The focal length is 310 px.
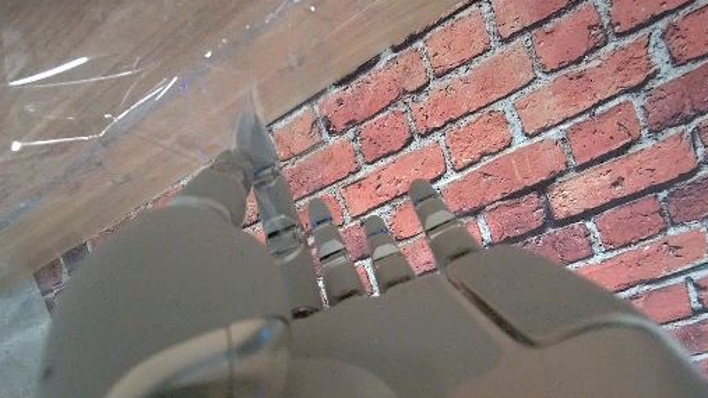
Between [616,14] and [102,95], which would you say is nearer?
[102,95]

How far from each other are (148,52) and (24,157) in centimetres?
15.8

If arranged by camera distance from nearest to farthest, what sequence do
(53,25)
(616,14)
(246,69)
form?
(53,25) < (246,69) < (616,14)

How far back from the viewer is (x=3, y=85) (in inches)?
6.83

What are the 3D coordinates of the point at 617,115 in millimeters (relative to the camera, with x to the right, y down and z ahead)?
(376, -108, 516)

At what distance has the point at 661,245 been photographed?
1.757 feet

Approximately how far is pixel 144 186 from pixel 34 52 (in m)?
0.376

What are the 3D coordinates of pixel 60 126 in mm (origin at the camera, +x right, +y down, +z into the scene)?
(-248, -57, 237)

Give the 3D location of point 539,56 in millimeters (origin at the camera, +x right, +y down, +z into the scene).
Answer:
(266, -189, 514)

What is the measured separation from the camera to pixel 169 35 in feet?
0.720

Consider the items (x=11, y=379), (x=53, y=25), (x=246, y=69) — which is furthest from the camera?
(x=11, y=379)

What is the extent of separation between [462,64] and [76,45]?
49.1cm

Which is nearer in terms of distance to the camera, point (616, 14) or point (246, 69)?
point (246, 69)

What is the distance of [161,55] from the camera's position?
0.765 feet

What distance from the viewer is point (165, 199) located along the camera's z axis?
1.946ft

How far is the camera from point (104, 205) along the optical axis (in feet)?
1.579

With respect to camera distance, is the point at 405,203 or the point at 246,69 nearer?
the point at 246,69

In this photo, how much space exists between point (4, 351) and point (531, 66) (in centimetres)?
118.6

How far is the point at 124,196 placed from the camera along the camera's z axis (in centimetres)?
49.2

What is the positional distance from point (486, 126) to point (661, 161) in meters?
0.242

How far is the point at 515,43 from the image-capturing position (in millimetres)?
513

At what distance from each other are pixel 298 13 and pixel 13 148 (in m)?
0.266

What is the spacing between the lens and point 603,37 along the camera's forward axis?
50.7 centimetres
